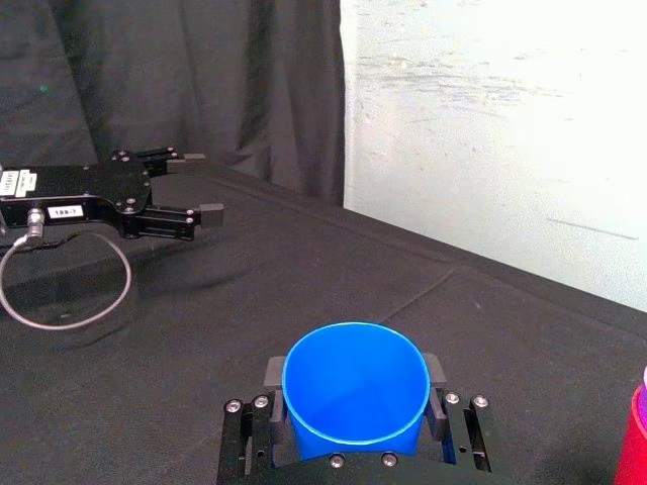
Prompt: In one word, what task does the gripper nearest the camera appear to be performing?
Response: Grasping

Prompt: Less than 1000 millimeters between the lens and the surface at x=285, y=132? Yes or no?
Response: yes

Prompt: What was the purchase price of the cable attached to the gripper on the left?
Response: The price of the cable cannot be determined from the photo.

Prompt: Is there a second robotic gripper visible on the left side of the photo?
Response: Yes, there is.

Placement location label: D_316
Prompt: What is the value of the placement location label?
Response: The placement location label is D_316.

